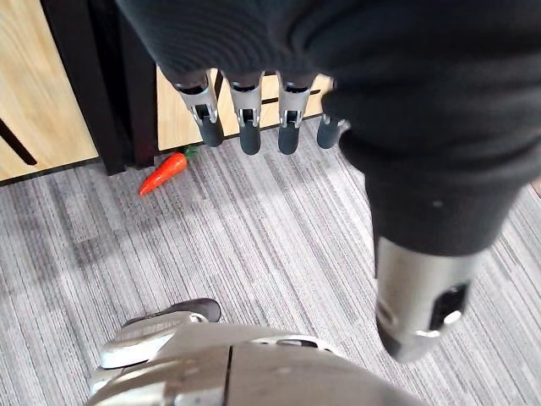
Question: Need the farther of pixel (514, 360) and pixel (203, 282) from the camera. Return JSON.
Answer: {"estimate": "pixel (514, 360)"}

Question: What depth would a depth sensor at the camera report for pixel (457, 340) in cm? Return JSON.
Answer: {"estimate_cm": 80.1}

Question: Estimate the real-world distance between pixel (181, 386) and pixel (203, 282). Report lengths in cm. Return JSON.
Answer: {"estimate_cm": 50.4}

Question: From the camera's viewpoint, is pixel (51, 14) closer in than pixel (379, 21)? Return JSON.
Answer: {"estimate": false}

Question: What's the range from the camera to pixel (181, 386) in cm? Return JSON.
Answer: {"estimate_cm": 16.0}

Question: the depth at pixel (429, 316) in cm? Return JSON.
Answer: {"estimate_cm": 8.3}

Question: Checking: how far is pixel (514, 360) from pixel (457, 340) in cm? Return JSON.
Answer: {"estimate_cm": 26.7}

